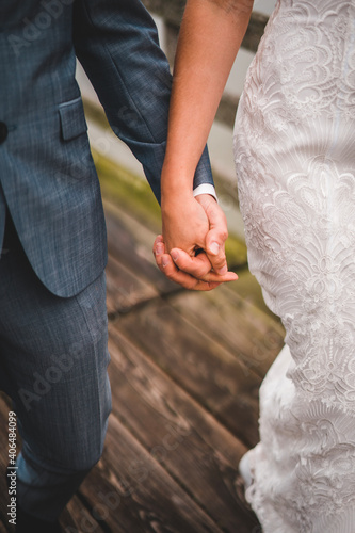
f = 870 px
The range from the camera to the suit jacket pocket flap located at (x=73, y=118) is 122 cm.
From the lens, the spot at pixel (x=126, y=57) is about 128 cm away.
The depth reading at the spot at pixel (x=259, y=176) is 129 cm.
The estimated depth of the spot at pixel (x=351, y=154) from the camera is 120 cm.
